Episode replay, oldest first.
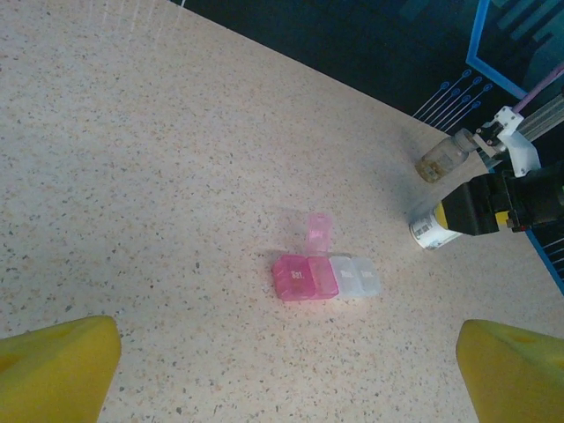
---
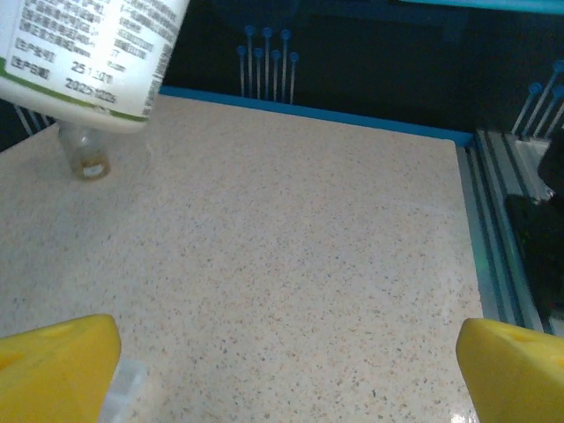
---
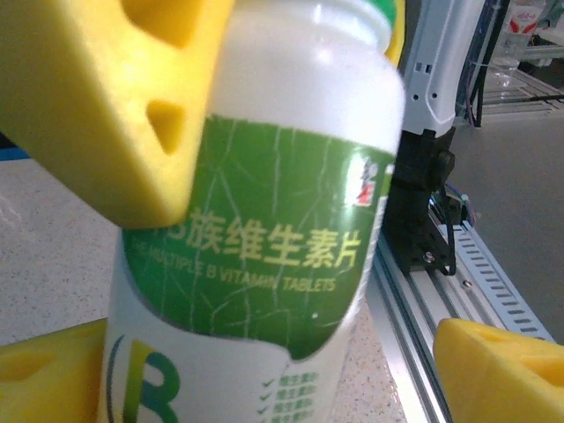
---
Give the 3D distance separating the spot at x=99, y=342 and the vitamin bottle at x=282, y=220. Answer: Approximately 53 millimetres.
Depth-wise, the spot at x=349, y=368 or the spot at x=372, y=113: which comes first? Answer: The spot at x=372, y=113 is nearer.
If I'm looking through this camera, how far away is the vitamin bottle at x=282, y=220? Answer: About 53 millimetres.
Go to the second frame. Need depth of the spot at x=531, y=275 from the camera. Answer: 367 millimetres from the camera.
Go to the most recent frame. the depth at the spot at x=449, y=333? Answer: Roughly 84 millimetres.
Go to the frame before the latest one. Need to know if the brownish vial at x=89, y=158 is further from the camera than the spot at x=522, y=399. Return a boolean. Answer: True
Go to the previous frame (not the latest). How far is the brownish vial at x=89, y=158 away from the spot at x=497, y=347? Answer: I get 516 millimetres.
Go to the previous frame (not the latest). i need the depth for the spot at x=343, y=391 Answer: About 279 millimetres from the camera.
